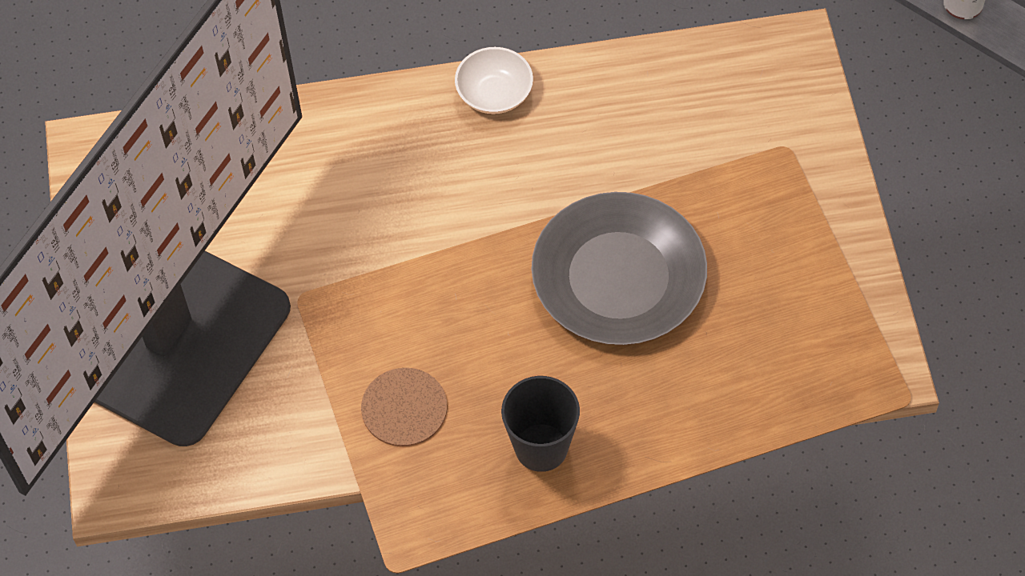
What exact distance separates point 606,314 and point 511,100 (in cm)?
31.2

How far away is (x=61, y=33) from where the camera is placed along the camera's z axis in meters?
3.59

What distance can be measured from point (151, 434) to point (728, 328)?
2.141ft

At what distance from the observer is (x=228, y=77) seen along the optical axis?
2207 millimetres

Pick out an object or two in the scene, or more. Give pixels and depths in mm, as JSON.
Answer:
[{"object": "monitor", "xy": [145, 248], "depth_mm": 2208}, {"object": "plate", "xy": [619, 268], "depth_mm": 2448}]

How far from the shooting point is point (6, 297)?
6.505 feet

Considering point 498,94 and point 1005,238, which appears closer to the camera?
point 498,94

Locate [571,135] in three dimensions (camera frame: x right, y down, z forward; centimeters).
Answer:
(7.0, -18.1, 254.5)

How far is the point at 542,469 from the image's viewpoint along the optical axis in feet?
7.62

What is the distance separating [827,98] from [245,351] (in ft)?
2.48

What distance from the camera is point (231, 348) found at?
2405 millimetres

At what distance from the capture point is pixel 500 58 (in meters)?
2.58

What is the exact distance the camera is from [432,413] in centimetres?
236.5

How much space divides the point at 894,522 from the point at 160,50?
56.24 inches

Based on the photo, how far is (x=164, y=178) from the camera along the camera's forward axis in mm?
2175

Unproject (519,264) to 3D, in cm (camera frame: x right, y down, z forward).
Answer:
(0.8, -2.7, 245.8)

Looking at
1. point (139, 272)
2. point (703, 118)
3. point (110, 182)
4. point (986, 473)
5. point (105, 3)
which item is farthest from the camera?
point (105, 3)

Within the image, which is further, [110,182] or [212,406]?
[212,406]
